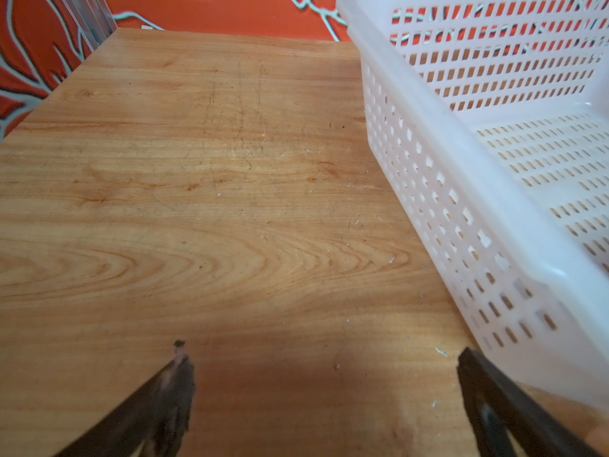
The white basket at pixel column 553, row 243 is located 83 mm from the end effector's fingertips.
